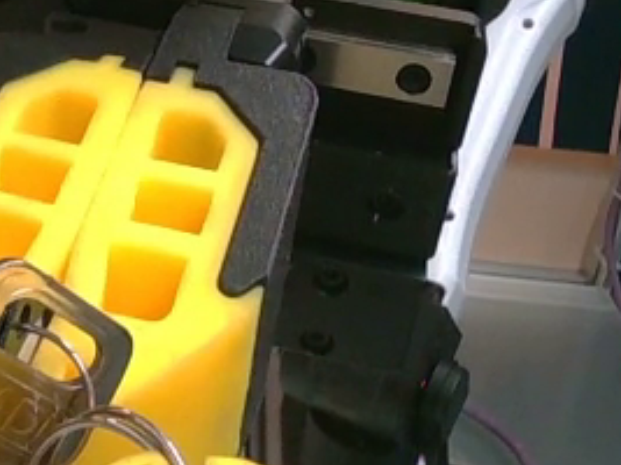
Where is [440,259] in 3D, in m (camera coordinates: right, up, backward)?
(0.058, -0.012, -0.440)

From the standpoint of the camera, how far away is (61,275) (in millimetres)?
113

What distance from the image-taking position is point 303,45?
0.160 meters

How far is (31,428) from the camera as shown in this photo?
0.102m

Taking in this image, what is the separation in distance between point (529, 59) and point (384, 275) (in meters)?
0.327

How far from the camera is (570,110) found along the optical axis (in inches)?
30.54

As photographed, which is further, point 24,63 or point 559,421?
point 559,421

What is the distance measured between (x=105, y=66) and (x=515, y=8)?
0.372m

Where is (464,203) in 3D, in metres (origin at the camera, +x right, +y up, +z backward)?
(0.071, 0.015, -0.453)

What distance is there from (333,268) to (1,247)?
0.072m

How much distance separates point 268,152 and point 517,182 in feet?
2.282

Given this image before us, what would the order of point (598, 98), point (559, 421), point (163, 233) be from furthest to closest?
point (598, 98) → point (559, 421) → point (163, 233)

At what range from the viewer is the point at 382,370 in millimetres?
186

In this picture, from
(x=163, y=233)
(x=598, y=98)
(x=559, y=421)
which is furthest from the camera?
(x=598, y=98)

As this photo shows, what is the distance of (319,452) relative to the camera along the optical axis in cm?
47.9

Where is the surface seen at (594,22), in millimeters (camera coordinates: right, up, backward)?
(216, 164, -741)

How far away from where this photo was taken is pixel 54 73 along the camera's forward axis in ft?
0.434

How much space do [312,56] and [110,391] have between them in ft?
0.262

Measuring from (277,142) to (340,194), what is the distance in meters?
0.041

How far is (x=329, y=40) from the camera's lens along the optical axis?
0.160 meters

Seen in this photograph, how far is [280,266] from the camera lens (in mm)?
126

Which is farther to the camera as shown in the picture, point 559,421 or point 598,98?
point 598,98
